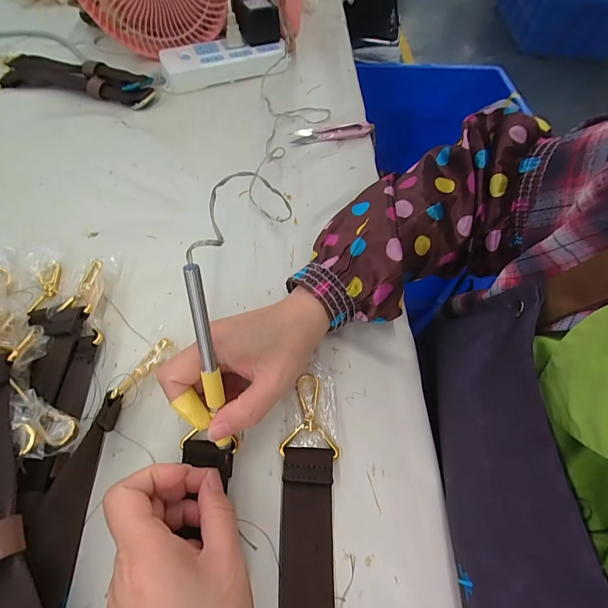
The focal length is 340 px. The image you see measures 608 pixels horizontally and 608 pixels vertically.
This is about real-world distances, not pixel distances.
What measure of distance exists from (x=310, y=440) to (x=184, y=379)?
0.106m

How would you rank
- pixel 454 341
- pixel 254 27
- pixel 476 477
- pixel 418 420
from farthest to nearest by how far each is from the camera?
1. pixel 254 27
2. pixel 454 341
3. pixel 418 420
4. pixel 476 477

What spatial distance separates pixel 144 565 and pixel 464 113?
1.562 metres

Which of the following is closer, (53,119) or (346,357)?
(346,357)

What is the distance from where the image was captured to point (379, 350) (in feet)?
0.961

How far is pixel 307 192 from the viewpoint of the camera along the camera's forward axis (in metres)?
0.395

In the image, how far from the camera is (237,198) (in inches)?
15.32

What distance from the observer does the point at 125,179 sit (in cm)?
40.2

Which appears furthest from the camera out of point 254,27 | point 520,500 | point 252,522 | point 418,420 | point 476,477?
point 254,27

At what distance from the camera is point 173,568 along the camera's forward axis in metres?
0.164

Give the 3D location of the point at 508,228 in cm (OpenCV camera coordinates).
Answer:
(16.8, -6.2, 28.1)

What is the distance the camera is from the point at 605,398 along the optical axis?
16.7 centimetres

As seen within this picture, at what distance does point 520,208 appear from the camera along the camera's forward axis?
0.272 metres

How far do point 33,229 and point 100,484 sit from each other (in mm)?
273

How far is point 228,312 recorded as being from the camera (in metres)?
0.313

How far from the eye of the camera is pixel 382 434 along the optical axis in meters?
0.260

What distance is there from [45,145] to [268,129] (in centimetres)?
27.7

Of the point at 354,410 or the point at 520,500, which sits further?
the point at 354,410

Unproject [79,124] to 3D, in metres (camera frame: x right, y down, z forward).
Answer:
(-0.295, -0.236, 0.452)

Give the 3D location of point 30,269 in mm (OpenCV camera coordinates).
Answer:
(-250, -32, 314)

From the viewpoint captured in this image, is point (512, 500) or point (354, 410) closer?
point (512, 500)

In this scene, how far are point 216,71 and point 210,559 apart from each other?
1.909ft

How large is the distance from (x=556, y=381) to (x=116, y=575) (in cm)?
25.4
